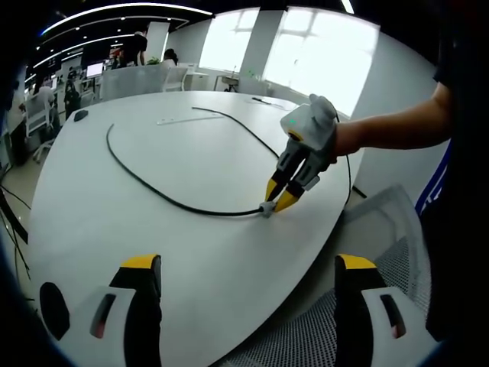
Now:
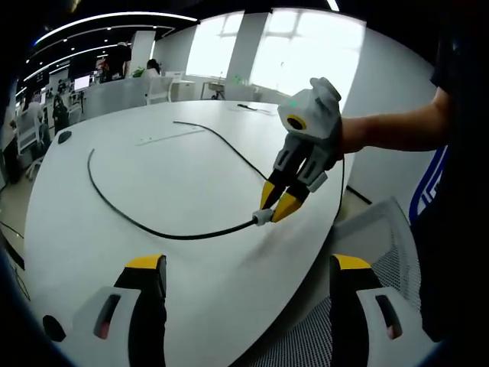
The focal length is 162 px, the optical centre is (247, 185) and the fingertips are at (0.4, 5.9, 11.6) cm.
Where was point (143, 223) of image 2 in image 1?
[164, 193]
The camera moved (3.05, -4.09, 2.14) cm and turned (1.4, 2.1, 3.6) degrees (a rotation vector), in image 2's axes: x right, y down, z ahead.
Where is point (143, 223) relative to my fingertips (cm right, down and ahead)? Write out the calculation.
In image 1: (164, 193)
Lens distortion: too large to triangulate
Estimated depth ≈ 24.3 cm
Right of the camera ≈ -18.8 cm
Down from the camera ≈ 6.9 cm
Offset = (right, down, depth) − fingertips = (-18.8, 6.9, 24.3) − (0.4, 5.9, 11.6) = (-19.2, 1.0, 12.7) cm
Is that point where the fingertips would close? no
